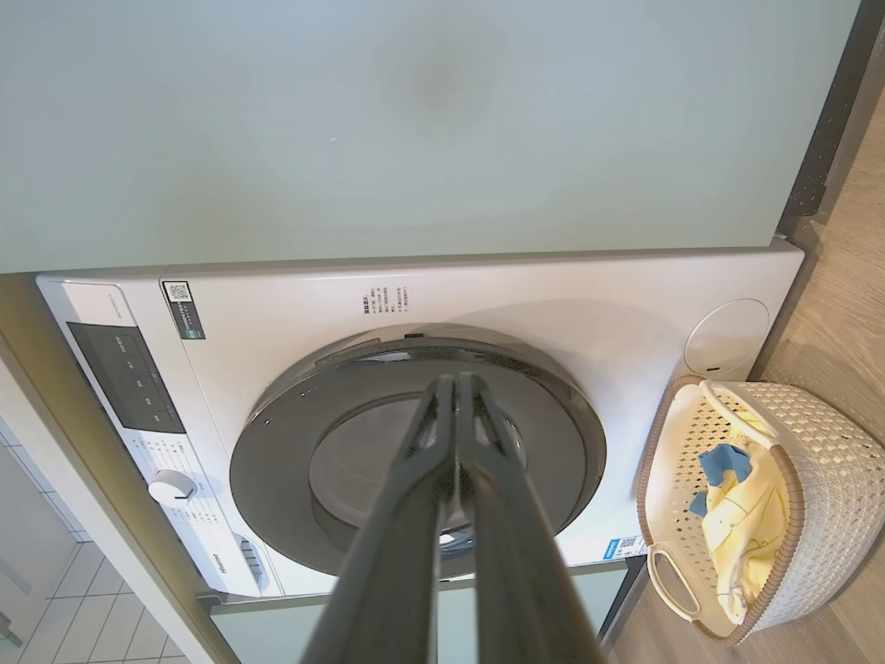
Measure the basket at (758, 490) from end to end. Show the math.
True size ≈ 30.4 cm
Edge pixels: (692, 620), (809, 394)
Apparent size = √((809 - 692)² + (620 - 394)²) = 254 px
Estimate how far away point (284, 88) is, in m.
0.350
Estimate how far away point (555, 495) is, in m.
0.620
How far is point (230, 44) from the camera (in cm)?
32.9
